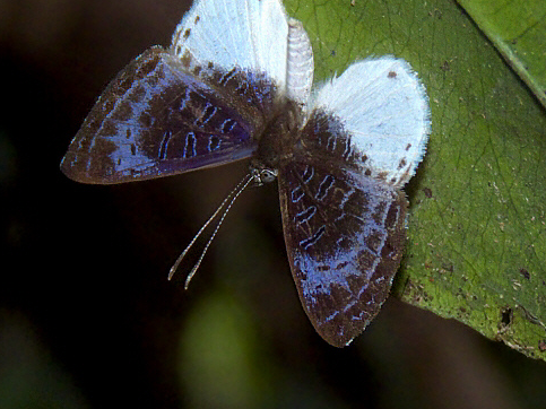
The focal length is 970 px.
Estimate how far from the lens the butterfly is. In cm, please. Round it. Spell it out.
Answer: nine centimetres
